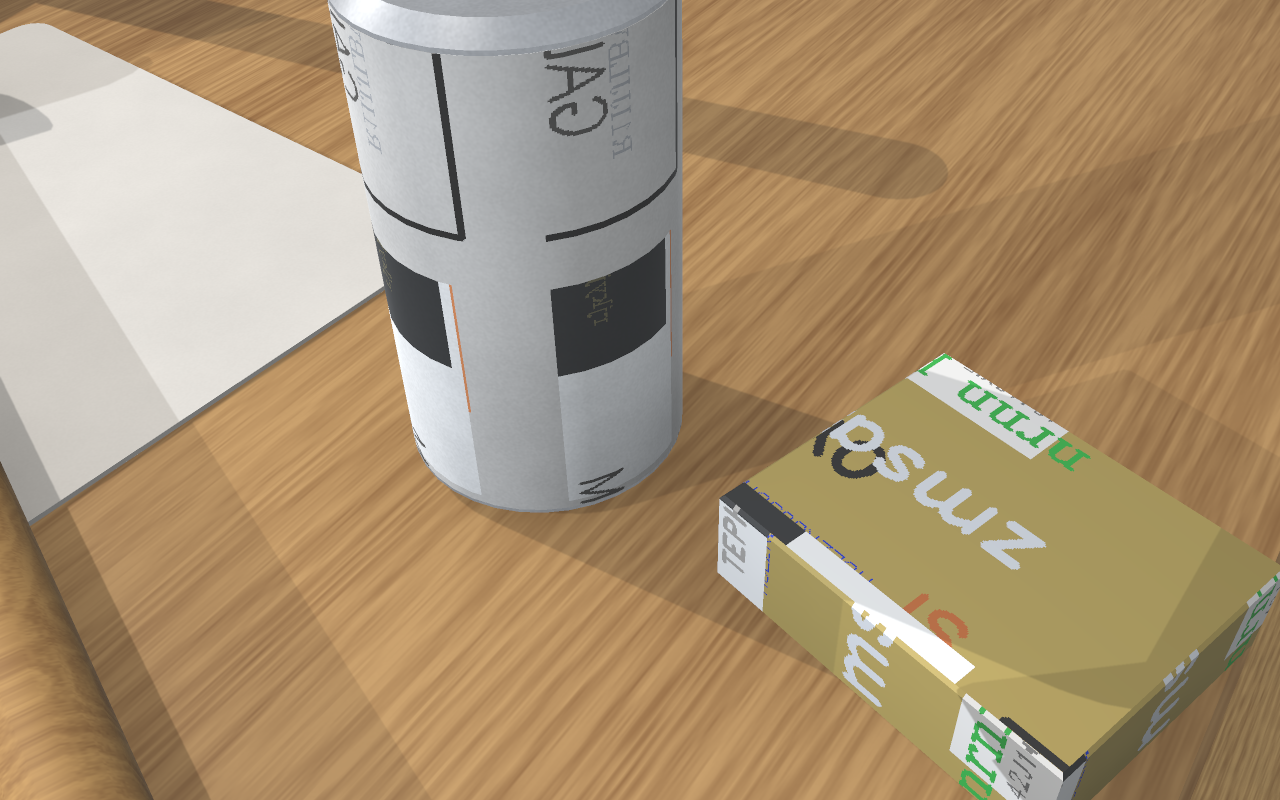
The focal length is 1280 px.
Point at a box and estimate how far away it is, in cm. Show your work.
Location: (994, 584)
Endpoints: (833, 424), (1172, 720)
Size in the image = √((1172 - 833)² + (720 - 424)²) = 450 px
Physical size ≈ 8.8 cm
Depth = focal length · physical size / size in the image = 1280 · 8.8 / 450 = 25.0 cm
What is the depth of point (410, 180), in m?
0.237
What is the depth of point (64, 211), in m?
0.391
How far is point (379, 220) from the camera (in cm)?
25.5
